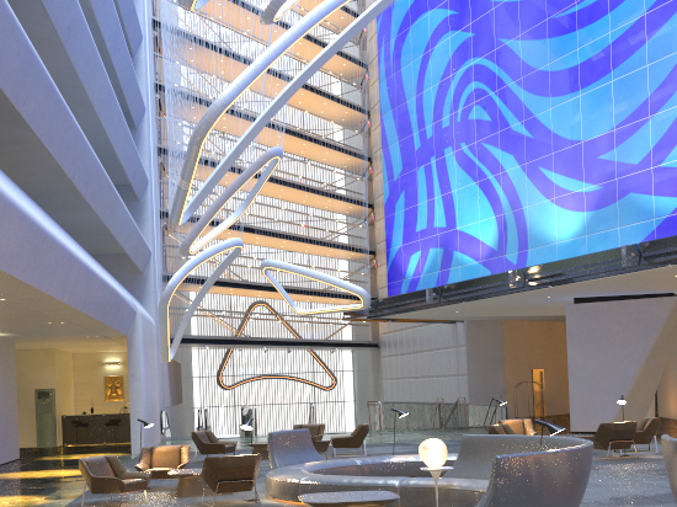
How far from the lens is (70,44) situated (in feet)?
71.9

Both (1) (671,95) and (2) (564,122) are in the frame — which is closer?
(1) (671,95)

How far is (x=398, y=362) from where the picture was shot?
186 ft

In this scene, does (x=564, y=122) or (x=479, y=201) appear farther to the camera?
(x=479, y=201)

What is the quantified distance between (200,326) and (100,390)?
5.55m

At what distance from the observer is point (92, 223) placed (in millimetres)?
31476

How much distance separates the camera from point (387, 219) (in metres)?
42.0

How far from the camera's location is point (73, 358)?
138 ft

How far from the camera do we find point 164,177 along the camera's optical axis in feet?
160

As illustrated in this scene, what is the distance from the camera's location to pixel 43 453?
33.1 metres

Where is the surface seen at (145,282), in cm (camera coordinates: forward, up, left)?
(3854, -101, 684)

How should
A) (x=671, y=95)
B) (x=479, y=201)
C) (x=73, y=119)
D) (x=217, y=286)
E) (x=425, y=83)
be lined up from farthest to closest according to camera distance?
(x=217, y=286), (x=425, y=83), (x=479, y=201), (x=671, y=95), (x=73, y=119)

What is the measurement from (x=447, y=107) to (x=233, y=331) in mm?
15468

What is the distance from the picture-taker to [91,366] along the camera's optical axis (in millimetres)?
42207

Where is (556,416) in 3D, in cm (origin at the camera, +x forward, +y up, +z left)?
(4774, -711, -949)

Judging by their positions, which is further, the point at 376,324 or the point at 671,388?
the point at 376,324

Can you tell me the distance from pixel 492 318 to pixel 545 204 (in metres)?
13.9

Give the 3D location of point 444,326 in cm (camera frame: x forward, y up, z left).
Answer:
(4929, -330, -475)

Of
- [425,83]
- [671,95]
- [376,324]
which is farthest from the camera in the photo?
[376,324]

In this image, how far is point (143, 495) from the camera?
18.1 meters

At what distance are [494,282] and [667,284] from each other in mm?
4682

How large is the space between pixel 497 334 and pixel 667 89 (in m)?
20.5

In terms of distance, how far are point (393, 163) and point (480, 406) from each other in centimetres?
1044
